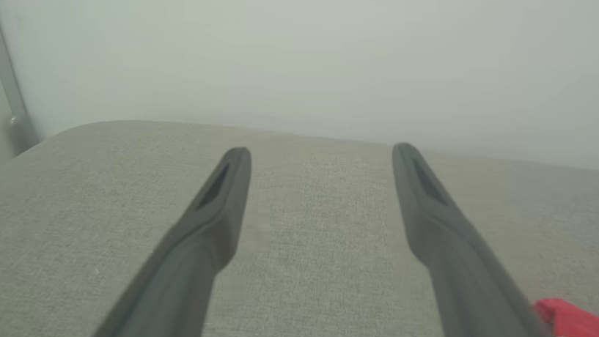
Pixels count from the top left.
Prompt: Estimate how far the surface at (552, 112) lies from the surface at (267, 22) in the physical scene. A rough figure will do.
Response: 53 centimetres

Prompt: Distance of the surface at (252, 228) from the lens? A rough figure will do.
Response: 32 centimetres

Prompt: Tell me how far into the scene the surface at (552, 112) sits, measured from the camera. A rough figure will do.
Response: 59 centimetres

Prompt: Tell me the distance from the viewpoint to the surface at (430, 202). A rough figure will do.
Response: 8 centimetres

